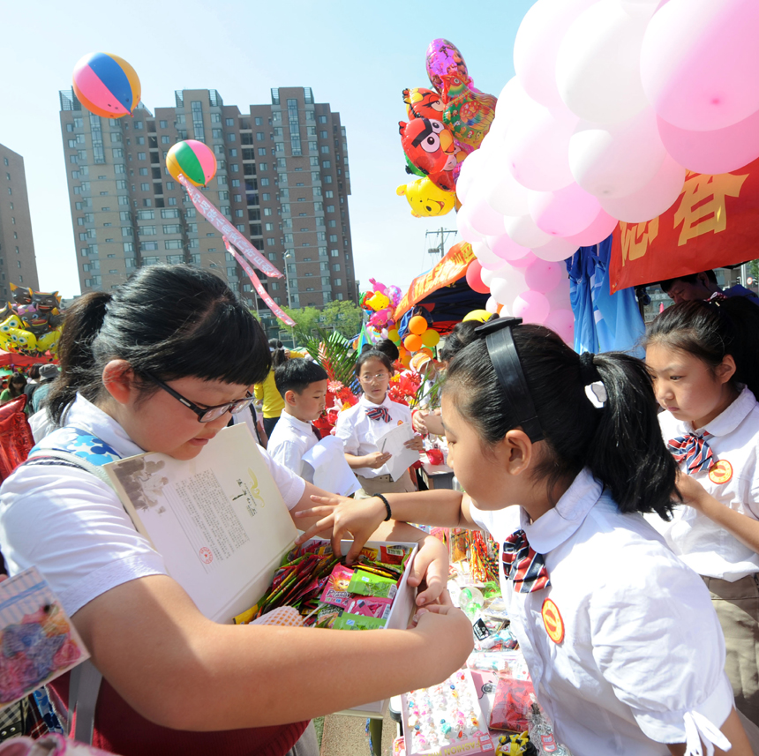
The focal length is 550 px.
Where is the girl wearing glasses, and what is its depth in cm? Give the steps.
Location: (373, 427)
Edge pixels: (371, 349), (375, 494)
Size in the image = sqrt((375 - 371)^2 + (494 - 349)^2) = 145 px
Actual size: about 63.3 cm
Depth = focal length * actual size / size in the image = 550 * 63.3 / 145 = 240.1 cm
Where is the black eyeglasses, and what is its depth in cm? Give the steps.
Location: (206, 410)
Edge pixels: (143, 374), (249, 406)
Size in the image = sqrt((249 - 143)^2 + (406 - 374)^2) = 111 px
Actual size: about 15.2 cm
Depth = focal length * actual size / size in the image = 550 * 15.2 / 111 = 75.3 cm
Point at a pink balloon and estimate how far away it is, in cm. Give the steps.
Location: (540, 147)
Edge pixels: (537, 190), (544, 108)
Size in the image = sqrt((544 - 537)^2 + (190 - 108)^2) = 82 px
Actual size: about 18.5 cm
Depth = focal length * actual size / size in the image = 550 * 18.5 / 82 = 124.1 cm
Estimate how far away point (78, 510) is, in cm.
58.7
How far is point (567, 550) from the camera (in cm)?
75.8
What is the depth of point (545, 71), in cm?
113.4
